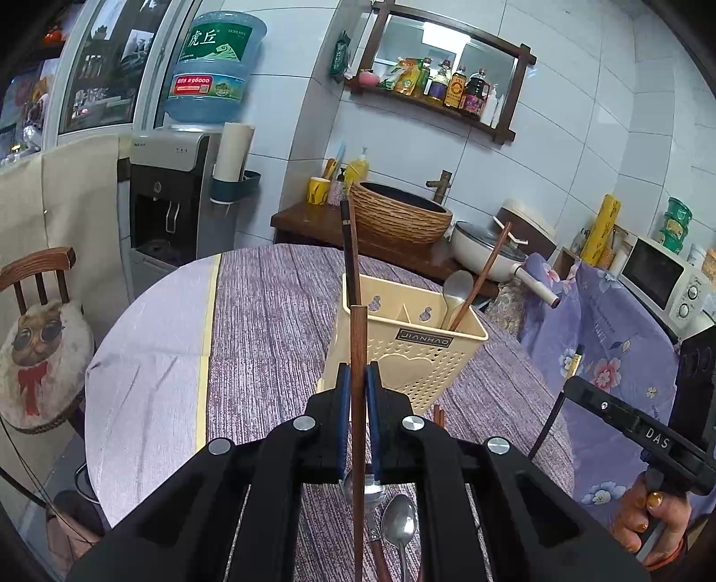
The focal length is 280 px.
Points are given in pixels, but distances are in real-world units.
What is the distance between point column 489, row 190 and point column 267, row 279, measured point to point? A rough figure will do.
About 42 inches.
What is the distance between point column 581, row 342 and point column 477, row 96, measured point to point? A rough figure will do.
About 42 inches.
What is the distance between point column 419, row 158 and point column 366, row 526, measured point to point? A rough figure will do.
About 49 inches.
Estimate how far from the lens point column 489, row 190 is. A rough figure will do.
About 42 inches.
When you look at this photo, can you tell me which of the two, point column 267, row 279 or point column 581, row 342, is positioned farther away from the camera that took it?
Point column 581, row 342.
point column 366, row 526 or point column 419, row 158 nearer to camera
Point column 366, row 526.
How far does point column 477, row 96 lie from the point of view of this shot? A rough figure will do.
About 31 inches.
